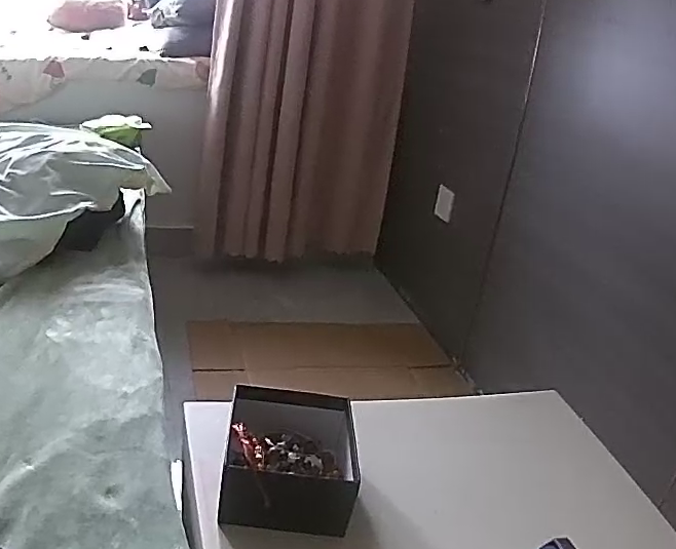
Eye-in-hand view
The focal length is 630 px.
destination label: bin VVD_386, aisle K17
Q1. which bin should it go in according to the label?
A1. bin VVD_386

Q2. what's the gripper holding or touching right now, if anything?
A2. it doesn't look like it's holding or touching anything, and no gripper is clearly in view.

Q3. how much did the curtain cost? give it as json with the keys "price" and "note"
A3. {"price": null, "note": "can't tell the price from a photo"}

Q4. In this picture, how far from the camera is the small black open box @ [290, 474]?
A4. 446 millimeters.

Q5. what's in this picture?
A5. a bedroom corner with a green-covered bed, a pinkish curtain, a dark wall, flattened cardboard on the floor, and an open black box of small mixed items on a white surface.

